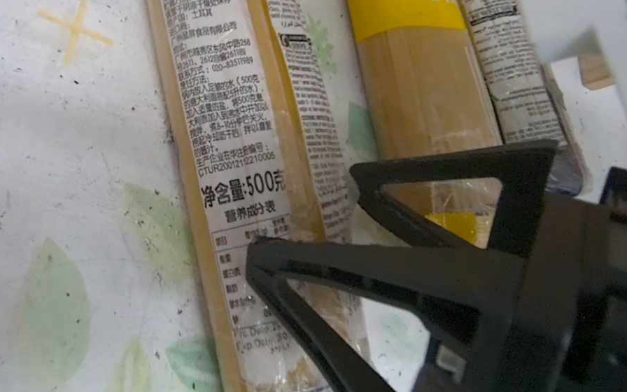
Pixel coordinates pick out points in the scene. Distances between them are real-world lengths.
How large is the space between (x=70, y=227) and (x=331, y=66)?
17.2 cm

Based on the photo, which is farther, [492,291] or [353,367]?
[353,367]

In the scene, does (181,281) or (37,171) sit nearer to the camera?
(37,171)

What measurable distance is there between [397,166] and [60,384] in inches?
6.35

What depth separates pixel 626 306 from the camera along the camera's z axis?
0.402 ft

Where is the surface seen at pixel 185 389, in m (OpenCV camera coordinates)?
(-0.053, 0.071, 0.191)

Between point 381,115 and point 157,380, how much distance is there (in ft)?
0.581

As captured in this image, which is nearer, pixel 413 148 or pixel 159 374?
pixel 159 374

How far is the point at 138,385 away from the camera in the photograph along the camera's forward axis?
0.585 ft

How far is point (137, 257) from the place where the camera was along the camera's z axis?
184 millimetres

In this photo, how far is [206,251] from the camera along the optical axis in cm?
18.9

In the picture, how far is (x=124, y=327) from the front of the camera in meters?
0.177

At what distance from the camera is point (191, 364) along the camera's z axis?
0.637ft

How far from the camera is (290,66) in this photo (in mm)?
209

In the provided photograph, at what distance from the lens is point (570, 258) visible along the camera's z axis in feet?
0.429

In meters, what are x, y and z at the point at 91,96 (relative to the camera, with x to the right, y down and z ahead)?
(-0.093, -0.038, 0.179)

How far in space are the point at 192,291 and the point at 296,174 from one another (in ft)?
0.208

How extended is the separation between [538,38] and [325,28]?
16.3 cm

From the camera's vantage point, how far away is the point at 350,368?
15.3cm

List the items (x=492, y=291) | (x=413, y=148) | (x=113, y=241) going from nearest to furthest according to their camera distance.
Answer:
1. (x=492, y=291)
2. (x=113, y=241)
3. (x=413, y=148)

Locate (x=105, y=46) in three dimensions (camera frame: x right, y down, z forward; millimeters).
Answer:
(-90, -61, 186)

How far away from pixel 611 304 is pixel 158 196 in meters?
0.145

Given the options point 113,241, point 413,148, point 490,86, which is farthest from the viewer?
point 490,86
